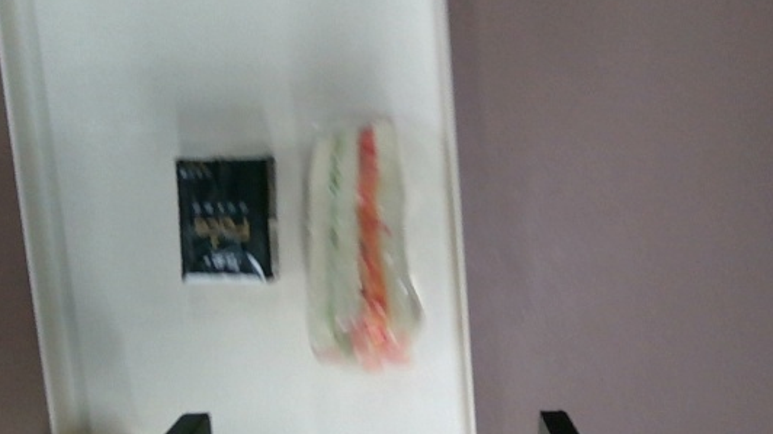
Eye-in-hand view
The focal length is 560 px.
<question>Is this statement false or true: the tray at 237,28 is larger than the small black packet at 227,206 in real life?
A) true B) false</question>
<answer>A)</answer>
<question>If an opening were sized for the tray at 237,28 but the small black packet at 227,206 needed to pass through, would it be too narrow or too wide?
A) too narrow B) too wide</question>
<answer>B)</answer>
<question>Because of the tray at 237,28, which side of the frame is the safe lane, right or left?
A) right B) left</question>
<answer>A)</answer>
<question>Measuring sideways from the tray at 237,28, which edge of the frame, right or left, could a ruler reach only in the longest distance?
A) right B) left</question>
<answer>A)</answer>
